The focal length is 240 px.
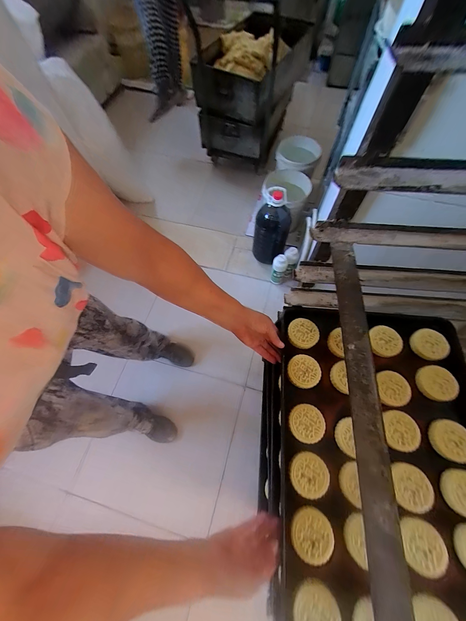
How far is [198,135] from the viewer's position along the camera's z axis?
1575mm

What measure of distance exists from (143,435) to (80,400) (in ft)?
1.73

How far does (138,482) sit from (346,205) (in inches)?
44.14

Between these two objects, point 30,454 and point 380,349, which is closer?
point 380,349

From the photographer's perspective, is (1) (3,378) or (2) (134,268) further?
(2) (134,268)

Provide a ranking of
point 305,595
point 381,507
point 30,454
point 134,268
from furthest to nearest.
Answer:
point 30,454 → point 305,595 → point 134,268 → point 381,507

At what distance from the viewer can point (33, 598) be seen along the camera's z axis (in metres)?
0.21

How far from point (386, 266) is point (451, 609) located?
54.6 cm

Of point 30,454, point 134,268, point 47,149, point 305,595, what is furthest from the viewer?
point 30,454

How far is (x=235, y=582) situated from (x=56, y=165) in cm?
49.8

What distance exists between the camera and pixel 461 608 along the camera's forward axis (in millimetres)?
370

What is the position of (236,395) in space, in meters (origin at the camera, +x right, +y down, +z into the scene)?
(0.015, 0.402, 1.130)

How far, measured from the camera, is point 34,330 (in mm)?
269

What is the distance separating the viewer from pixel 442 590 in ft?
1.25

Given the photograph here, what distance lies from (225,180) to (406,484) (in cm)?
181.9

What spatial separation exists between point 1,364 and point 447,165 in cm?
52.0

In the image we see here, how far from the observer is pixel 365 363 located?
0.26 metres

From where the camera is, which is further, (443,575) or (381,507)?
(443,575)

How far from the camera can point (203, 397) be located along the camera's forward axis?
1.14m

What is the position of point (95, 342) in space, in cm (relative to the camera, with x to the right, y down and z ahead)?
(-39.3, 9.2, 68.6)

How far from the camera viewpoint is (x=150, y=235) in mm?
325

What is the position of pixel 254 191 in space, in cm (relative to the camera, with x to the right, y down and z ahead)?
(14.2, -79.0, 159.1)

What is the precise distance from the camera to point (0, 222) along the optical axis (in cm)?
18.2
